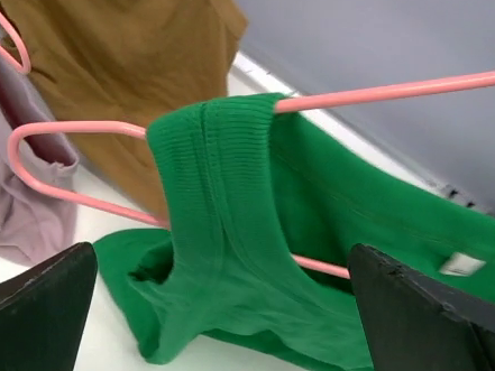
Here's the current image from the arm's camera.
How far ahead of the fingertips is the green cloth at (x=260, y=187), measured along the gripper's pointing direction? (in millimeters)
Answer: I'd say 30mm.
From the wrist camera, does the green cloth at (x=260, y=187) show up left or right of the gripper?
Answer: Should be right.
